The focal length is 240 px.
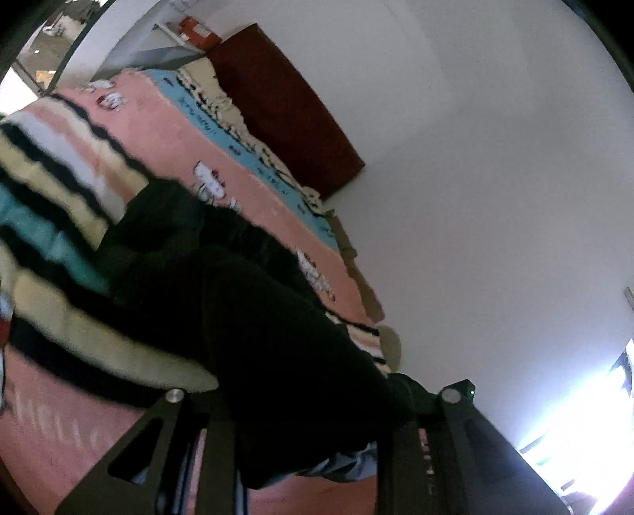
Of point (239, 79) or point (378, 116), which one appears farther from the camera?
point (378, 116)

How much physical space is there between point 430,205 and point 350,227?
22.52 inches

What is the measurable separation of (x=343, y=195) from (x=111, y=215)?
5.836 feet

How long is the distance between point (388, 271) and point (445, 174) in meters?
0.800

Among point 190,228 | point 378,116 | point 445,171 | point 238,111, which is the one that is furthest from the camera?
point 378,116

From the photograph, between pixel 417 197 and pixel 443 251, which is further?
pixel 417 197

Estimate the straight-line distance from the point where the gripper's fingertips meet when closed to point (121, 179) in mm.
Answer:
413

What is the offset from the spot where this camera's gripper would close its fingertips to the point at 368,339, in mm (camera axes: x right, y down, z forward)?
(230, 275, 852)

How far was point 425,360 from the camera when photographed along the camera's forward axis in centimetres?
96.6

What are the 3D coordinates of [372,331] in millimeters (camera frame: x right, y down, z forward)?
(261, 295, 1052)

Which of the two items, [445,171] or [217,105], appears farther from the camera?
[445,171]

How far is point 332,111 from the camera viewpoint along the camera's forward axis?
152.9cm

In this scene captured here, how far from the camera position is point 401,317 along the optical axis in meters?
1.150

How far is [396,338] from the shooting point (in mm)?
1092

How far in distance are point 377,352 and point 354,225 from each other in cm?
94.4

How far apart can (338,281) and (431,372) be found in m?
0.636

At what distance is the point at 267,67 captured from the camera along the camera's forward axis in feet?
3.693

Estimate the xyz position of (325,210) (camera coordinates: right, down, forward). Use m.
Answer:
(0.085, -0.445, 1.906)

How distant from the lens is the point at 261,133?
1412 mm

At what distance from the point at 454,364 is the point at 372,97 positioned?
6.033ft

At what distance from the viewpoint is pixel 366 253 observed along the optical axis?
1.472 metres

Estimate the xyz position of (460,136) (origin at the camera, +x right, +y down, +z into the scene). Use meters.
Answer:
(1.130, -1.005, 1.434)

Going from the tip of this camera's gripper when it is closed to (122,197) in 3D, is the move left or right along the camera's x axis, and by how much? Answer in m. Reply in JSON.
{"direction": "left", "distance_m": 0.310}

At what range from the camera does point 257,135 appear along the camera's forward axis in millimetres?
1408

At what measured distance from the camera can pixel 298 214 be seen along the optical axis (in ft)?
4.392

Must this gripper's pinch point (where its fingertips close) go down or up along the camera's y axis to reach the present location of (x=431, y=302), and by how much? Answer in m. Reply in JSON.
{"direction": "down", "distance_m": 0.140}

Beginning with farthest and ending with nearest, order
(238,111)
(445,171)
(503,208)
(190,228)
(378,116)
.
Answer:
(378,116) → (445,171) → (238,111) → (503,208) → (190,228)
